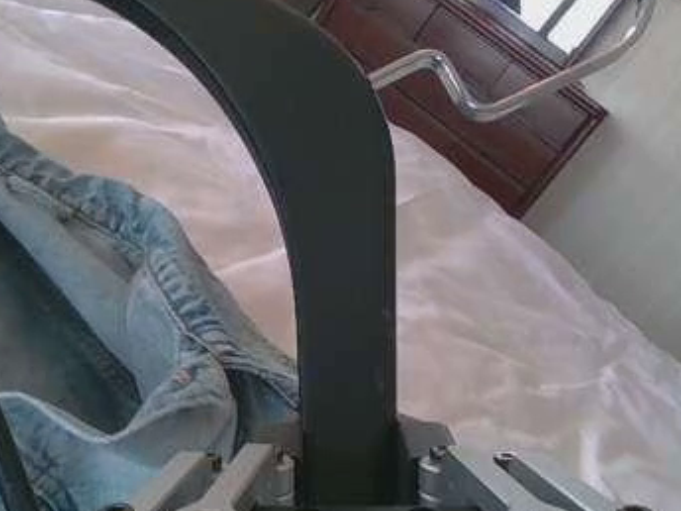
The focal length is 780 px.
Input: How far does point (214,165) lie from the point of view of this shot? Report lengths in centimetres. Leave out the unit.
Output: 80.4
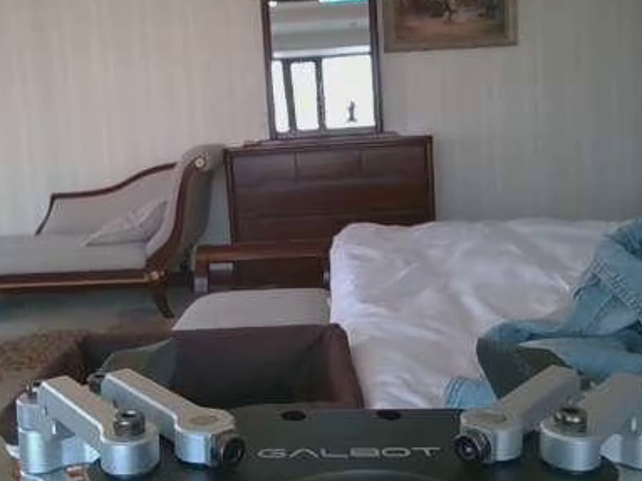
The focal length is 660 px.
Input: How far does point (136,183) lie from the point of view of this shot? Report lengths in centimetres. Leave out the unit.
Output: 404.4
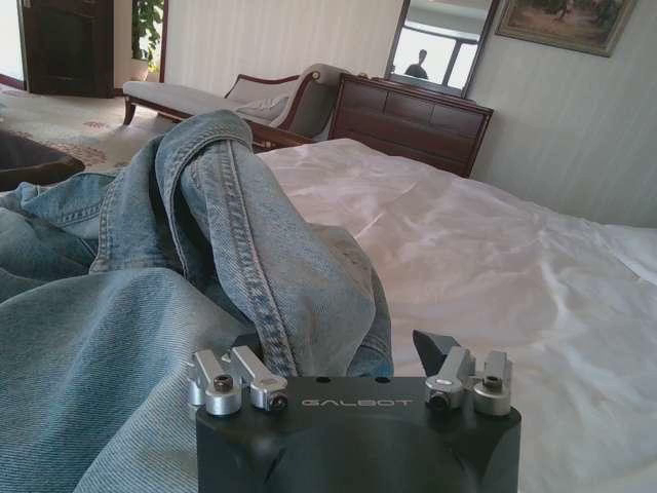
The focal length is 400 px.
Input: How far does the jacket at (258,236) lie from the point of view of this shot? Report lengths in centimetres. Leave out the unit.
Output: 23.5
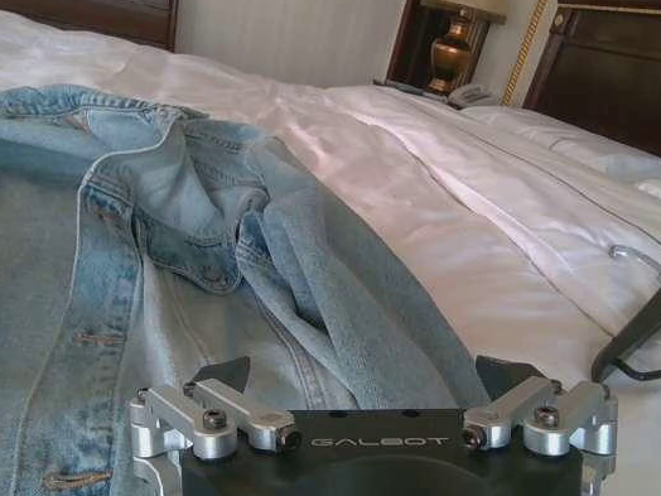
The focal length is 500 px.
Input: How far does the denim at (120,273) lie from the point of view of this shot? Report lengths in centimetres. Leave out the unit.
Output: 38.0
